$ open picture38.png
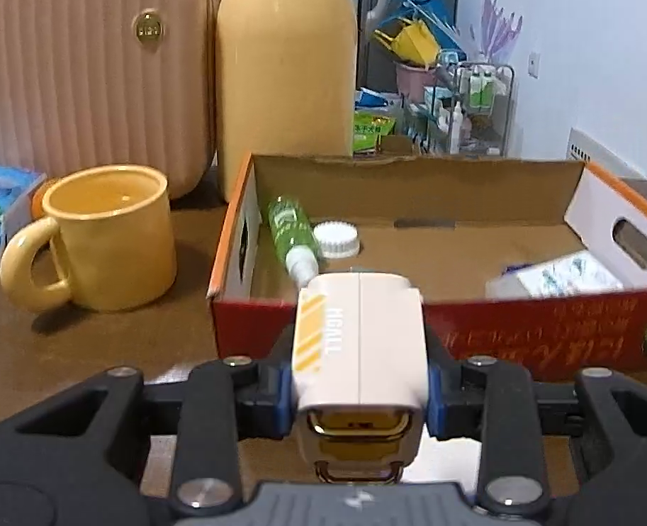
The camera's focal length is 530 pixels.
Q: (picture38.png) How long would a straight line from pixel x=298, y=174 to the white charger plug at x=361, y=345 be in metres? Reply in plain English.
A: 0.354 m or so.
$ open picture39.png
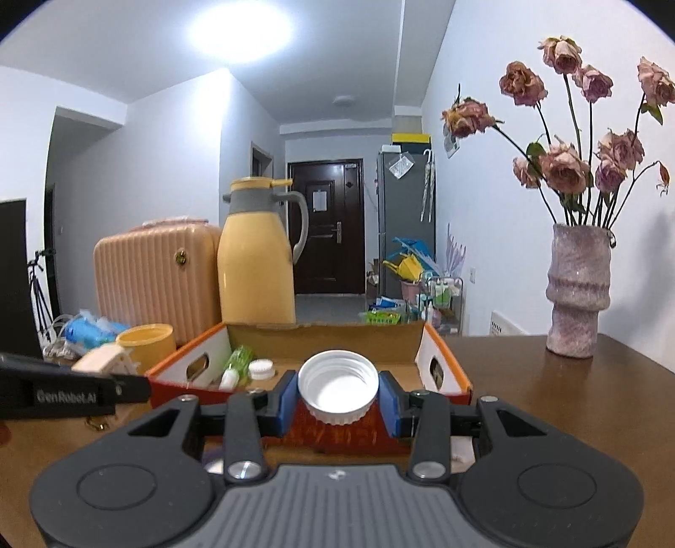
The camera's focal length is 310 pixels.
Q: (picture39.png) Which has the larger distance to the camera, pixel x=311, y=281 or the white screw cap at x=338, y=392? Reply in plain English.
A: Pixel x=311, y=281, I'd say.
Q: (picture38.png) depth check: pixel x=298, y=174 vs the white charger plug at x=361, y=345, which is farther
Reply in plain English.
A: Pixel x=298, y=174 is farther.
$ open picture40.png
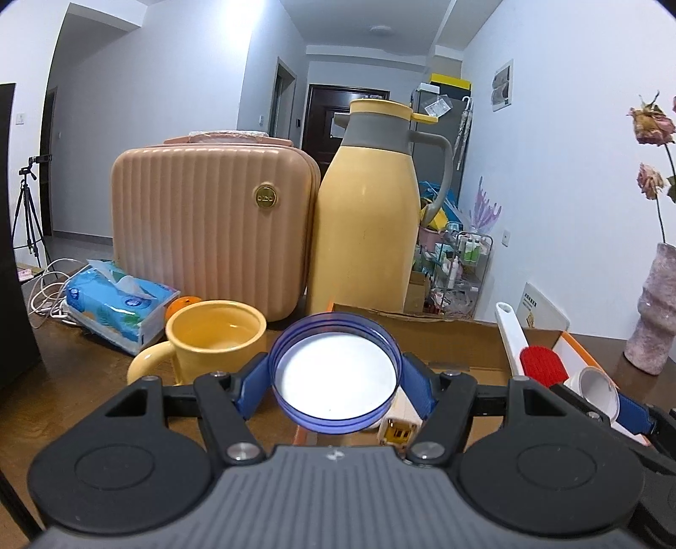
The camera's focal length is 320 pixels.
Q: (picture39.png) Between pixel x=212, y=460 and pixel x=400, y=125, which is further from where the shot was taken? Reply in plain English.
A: I think pixel x=400, y=125.
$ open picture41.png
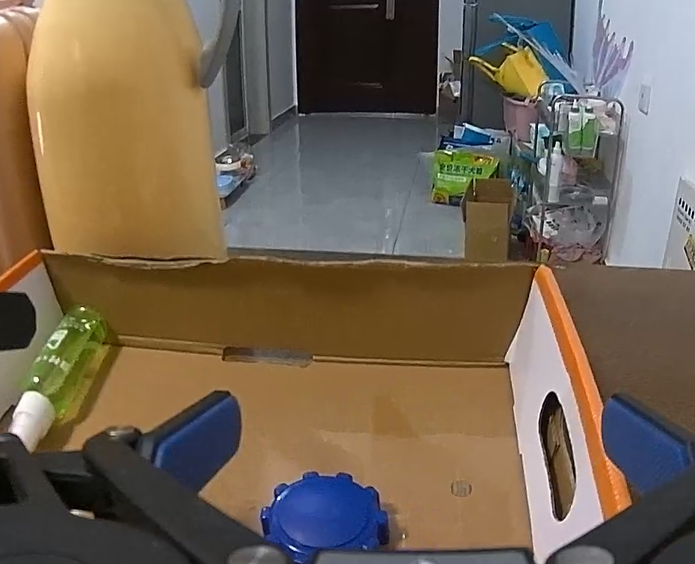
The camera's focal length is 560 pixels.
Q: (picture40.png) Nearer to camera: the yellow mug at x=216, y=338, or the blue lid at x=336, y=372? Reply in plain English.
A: The blue lid is closest.
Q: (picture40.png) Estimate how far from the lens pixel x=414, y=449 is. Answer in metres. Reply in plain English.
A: Roughly 0.061 m from the viewpoint.
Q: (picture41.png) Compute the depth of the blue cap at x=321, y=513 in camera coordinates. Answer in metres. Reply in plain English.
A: About 0.218 m.
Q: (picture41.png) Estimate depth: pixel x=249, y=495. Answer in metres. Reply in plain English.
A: About 0.252 m from the camera.
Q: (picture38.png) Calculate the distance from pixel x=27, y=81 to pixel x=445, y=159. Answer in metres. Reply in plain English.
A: Around 0.403 m.
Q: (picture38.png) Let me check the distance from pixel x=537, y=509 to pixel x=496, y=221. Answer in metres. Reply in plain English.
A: Roughly 0.463 m in a straight line.
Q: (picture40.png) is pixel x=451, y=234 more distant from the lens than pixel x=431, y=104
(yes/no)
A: no
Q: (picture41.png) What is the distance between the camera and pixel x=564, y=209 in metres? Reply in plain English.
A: Maybe 1.824 m.
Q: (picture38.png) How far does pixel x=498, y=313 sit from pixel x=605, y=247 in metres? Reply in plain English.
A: approx 0.231 m
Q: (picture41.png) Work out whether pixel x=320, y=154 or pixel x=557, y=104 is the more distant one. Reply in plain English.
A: Pixel x=320, y=154 lies farther out.
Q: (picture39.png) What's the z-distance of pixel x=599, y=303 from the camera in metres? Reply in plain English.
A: Depth: 0.407 m.
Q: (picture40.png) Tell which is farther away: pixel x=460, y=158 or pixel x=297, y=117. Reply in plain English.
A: The farther one is pixel x=297, y=117.
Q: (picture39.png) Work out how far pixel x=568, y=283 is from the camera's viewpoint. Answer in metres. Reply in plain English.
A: 0.439 m, roughly.
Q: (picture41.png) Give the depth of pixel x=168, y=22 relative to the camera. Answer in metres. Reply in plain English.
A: Close to 0.334 m.
